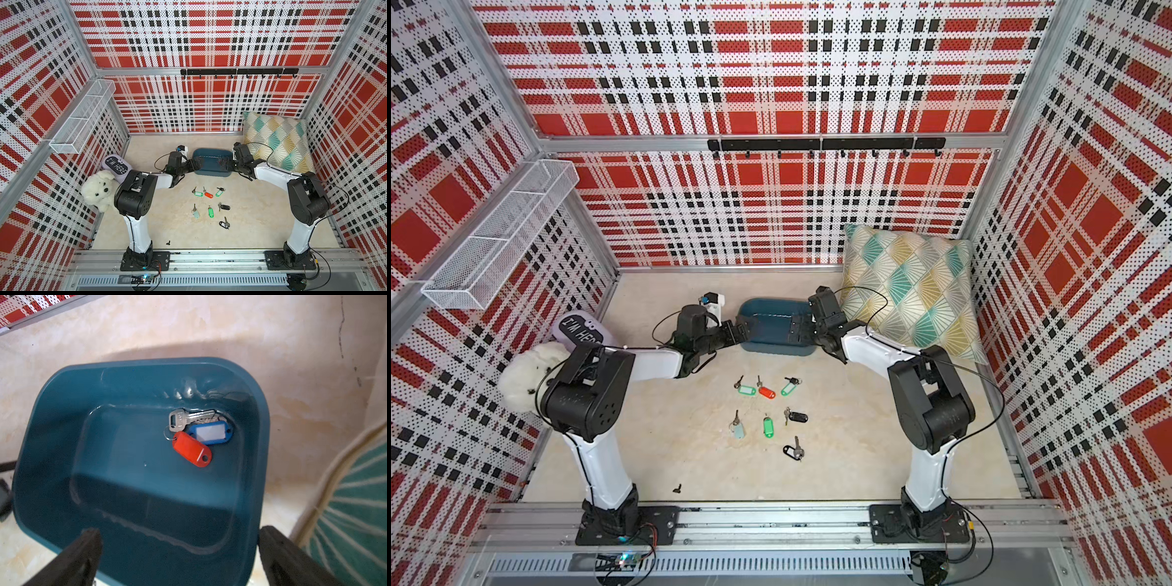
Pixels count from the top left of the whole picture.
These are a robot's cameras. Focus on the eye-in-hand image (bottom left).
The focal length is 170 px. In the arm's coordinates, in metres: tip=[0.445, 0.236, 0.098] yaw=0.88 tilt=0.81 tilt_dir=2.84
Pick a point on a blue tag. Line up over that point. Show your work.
Blue tag: pixel (211, 433)
Where the gripper would land: (209, 521)
Gap right in the picture ≈ 0.008 m
Gap up in the picture ≈ 0.079 m
Picture right, in the arm's axes = (cos(yaw), sin(yaw)) = (cos(0.88), sin(0.88)) = (0.637, 0.771)
Picture up, in the arm's axes = (-sin(yaw), cos(yaw)) = (-0.771, 0.637)
Move = gap right × picture right + gap up × picture up = 0.008 × (0.637, 0.771) + 0.079 × (-0.771, 0.637) = (-0.056, 0.056) m
New position = tip + move = (0.445, 0.236) + (-0.056, 0.056) = (0.389, 0.292) m
Distance to move = √((-0.056)² + 0.056²) = 0.079 m
Lined up before the move (within 0.02 m)? 0.079 ≥ 0.02, so no
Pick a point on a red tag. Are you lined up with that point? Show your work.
Red tag: pixel (192, 449)
Where the gripper would land: (209, 521)
Gap right in the picture ≈ -0.011 m
Gap up in the picture ≈ 0.065 m
Picture right, in the arm's axes = (cos(yaw), sin(yaw)) = (cos(0.88), sin(0.88)) = (0.637, 0.771)
Picture up, in the arm's axes = (-sin(yaw), cos(yaw)) = (-0.771, 0.637)
Move = gap right × picture right + gap up × picture up = -0.011 × (0.637, 0.771) + 0.065 × (-0.771, 0.637) = (-0.057, 0.033) m
New position = tip + move = (0.445, 0.236) + (-0.057, 0.033) = (0.388, 0.269) m
Distance to move = √((-0.057)² + 0.033²) = 0.066 m
Lined up (within 0.02 m)? 0.066 ≥ 0.02, so no
